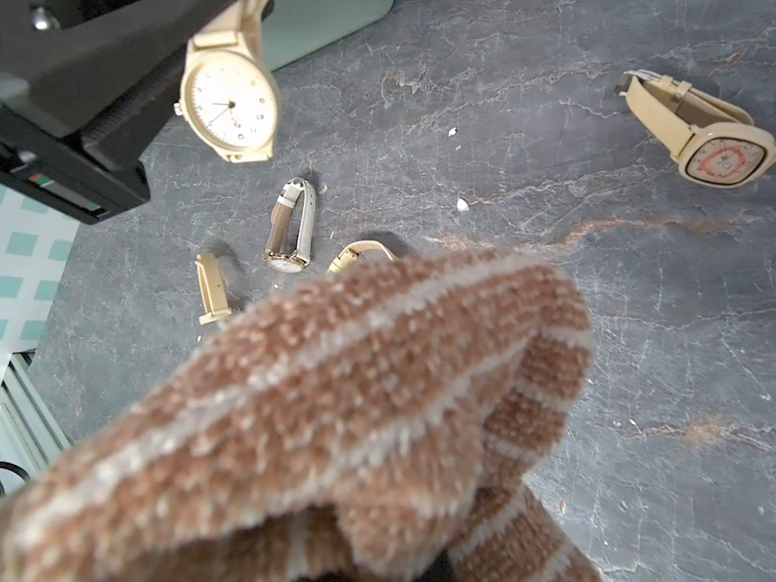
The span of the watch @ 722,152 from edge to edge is 3.6 centimetres.
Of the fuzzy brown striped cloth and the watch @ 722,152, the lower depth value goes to the fuzzy brown striped cloth.
